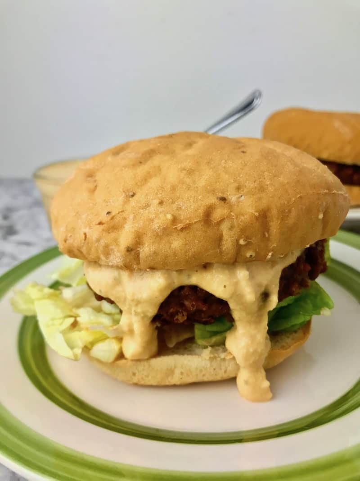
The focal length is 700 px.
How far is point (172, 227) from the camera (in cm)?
23.9
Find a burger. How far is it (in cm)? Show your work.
Location: (190, 259)
Opposite edges: (15, 308), (346, 209)
Span in the image = sqrt((346 - 15)^2 + (308 - 209)^2) = 345 px
True span ≈ 12.5 cm
Distance from the camera = focal length * true span / span in the image = 700 * 12.5 / 345 = 25.4 cm
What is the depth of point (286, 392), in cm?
25.8
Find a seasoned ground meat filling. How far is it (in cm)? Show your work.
Location: (217, 307)
Opposite edges: (98, 300), (324, 265)
Span in the image = sqrt((324 - 98)^2 + (300 - 265)^2) = 229 px
True span ≈ 8.4 cm
Distance from the camera = focal length * true span / span in the image = 700 * 8.4 / 229 = 25.7 cm
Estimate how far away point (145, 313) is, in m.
0.25
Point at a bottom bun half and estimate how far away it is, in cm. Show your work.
Location: (195, 363)
Opposite edges: (101, 370), (303, 343)
Span in the image = sqrt((303 - 101)^2 + (370 - 343)^2) = 204 px
True span ≈ 7.6 cm
Distance from the camera = focal length * true span / span in the image = 700 * 7.6 / 204 = 26.1 cm
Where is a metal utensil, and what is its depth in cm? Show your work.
Location: (237, 112)
Opposite edges: (208, 133), (262, 93)
Span in the image = sqrt((262 - 208)^2 + (133 - 93)^2) = 67 px
True span ≈ 3.8 cm
Distance from the camera = focal length * true span / span in the image = 700 * 3.8 / 67 = 39.7 cm
